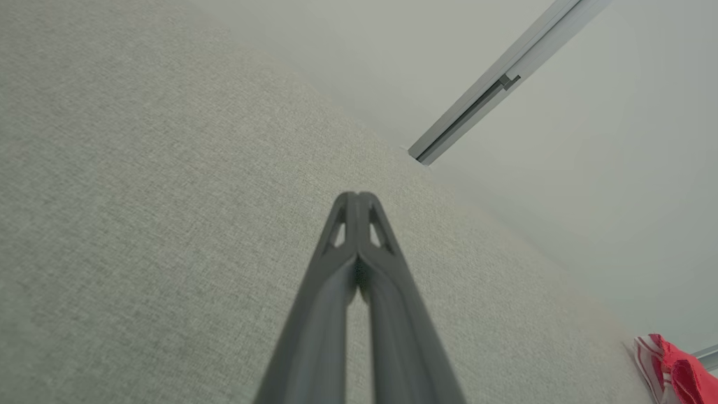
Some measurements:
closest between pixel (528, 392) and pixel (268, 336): Pixel (268, 336)
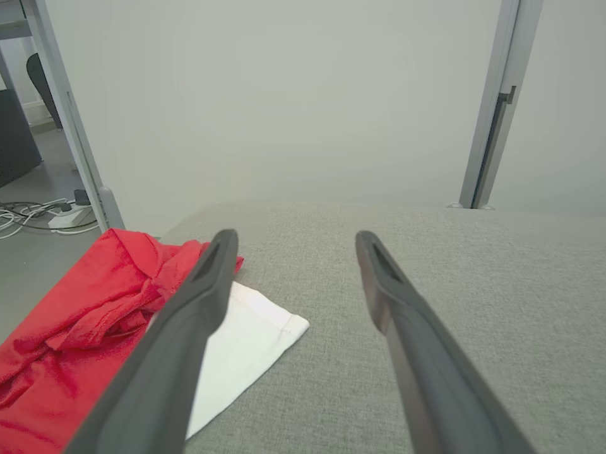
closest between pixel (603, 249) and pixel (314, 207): Pixel (603, 249)
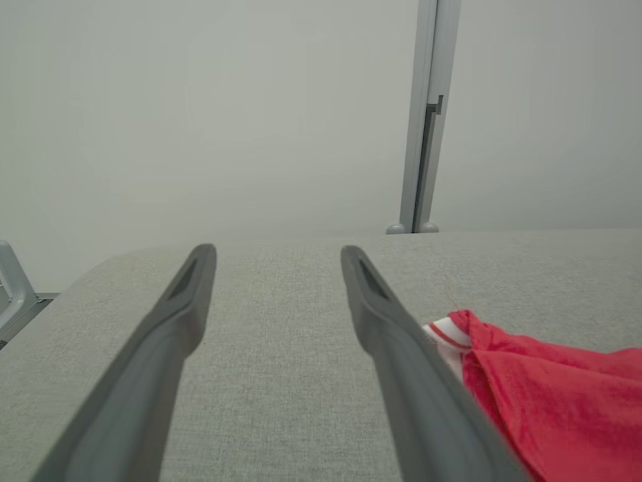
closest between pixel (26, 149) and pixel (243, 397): Pixel (243, 397)
